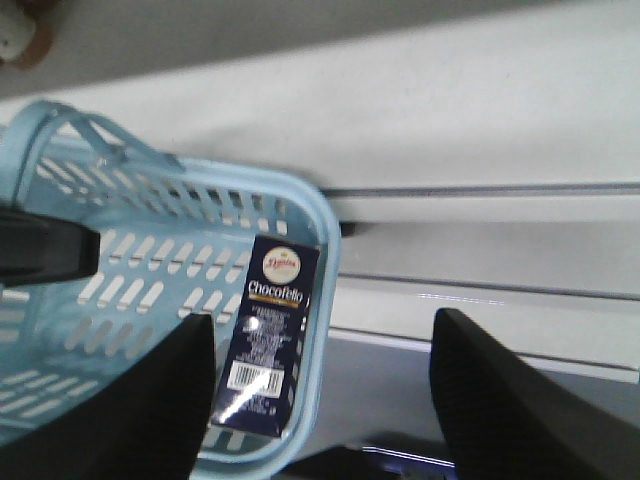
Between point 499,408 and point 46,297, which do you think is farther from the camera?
point 46,297

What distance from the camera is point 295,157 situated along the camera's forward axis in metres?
0.386

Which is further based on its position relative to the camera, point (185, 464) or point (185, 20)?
point (185, 20)

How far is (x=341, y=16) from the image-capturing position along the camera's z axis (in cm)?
42.3

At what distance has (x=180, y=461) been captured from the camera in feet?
0.307

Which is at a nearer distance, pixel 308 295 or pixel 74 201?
pixel 308 295

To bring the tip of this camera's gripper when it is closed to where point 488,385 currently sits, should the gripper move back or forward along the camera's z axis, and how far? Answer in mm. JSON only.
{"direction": "back", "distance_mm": 34}

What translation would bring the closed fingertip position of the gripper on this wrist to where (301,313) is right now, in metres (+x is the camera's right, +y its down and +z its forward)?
(-0.011, 0.022, 0.166)

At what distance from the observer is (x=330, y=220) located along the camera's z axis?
1.009 ft

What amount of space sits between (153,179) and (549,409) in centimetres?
32.8

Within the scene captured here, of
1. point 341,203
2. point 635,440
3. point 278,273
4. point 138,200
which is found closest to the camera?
point 635,440

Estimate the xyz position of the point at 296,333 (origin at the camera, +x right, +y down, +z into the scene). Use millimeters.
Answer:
(-13, 63, 284)

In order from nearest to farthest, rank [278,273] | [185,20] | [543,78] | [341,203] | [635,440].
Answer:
[635,440] → [278,273] → [543,78] → [341,203] → [185,20]

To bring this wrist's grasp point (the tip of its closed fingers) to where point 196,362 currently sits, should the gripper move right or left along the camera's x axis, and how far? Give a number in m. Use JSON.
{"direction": "left", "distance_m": 0.025}

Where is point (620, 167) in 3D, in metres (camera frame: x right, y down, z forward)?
(0.168, -0.031, 0.279)

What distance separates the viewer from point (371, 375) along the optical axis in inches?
40.96

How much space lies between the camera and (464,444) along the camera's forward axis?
3.84 inches

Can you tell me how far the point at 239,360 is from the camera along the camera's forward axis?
278 mm

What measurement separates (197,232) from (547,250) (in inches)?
15.47

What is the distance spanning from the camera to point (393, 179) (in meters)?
0.340

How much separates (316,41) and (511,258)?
0.351 meters

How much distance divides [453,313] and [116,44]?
22.24 inches

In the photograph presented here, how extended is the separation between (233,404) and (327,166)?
7.07 inches

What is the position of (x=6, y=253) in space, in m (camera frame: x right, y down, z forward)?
(-0.117, 0.011, 0.186)

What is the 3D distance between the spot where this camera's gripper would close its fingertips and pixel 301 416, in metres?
0.175

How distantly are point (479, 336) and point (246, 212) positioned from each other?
29.8 centimetres

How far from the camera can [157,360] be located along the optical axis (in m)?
0.091
